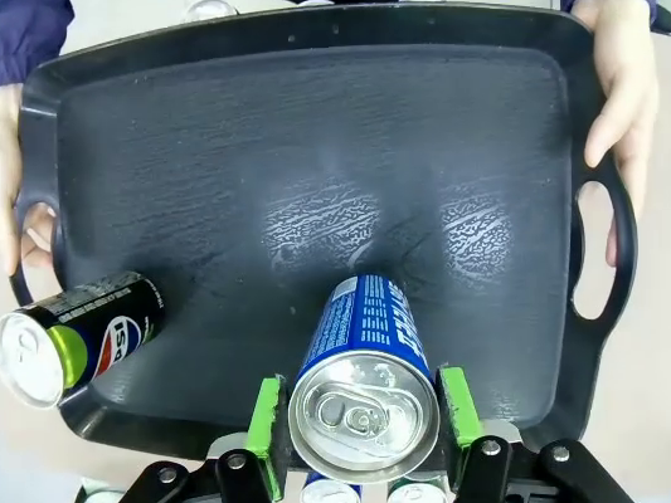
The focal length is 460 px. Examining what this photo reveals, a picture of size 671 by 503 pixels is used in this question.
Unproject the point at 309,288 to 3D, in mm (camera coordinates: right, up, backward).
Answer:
(-17, -24, -290)

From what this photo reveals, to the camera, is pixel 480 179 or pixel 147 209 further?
pixel 147 209

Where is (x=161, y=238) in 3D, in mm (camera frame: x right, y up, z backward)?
(-118, 10, -296)

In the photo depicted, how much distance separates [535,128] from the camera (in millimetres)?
259

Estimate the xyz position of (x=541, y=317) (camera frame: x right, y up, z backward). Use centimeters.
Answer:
(13.6, -4.2, -27.6)

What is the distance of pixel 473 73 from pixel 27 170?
0.312m

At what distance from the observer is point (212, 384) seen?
31.0 cm

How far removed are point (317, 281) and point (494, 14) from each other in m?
0.195

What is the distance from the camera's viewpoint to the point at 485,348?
28.4cm

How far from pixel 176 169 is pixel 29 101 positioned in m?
0.131

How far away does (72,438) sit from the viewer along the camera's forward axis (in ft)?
1.805

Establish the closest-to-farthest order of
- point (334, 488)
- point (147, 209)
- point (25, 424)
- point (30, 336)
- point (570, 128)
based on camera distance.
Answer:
1. point (30, 336)
2. point (570, 128)
3. point (147, 209)
4. point (334, 488)
5. point (25, 424)

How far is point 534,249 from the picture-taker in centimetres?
27.0

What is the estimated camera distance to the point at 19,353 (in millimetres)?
190

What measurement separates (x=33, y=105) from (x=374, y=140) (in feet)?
0.811

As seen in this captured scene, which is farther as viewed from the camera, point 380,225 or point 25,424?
point 25,424

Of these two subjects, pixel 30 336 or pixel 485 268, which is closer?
pixel 30 336

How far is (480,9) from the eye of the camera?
22.1 cm

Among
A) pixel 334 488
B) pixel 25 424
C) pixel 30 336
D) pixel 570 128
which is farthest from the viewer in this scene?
pixel 25 424

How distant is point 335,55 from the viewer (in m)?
0.266

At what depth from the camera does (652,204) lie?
40.8cm

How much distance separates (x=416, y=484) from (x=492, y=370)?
126mm

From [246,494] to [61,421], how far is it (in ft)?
2.052
